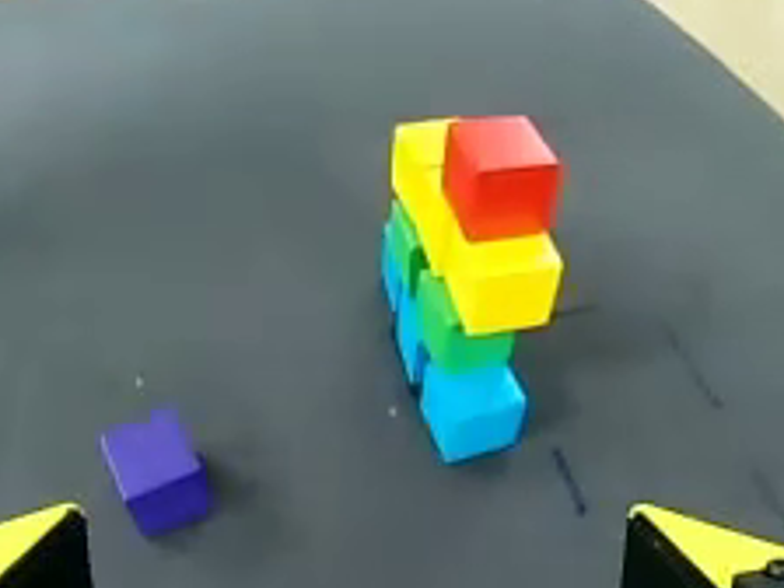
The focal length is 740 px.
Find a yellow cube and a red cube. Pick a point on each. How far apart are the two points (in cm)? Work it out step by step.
Yellow cube: pixel (505, 281), depth ~ 23.9 cm
Red cube: pixel (505, 176), depth ~ 22.8 cm
Difference across the image ~ 3.3 cm
Depth difference = 23.9 - 22.8 = 1.1 cm
Total distance = sqrt(difference across the image**2 + depth difference**2) = sqrt(3.3**2 + 1.1**2) = 3.5 cm
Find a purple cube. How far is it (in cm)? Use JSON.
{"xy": [162, 477], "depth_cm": 23.8}
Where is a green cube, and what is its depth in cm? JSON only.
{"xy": [456, 351], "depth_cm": 26.8}
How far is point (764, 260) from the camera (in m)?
0.380
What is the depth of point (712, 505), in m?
0.267
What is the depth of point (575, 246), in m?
0.383
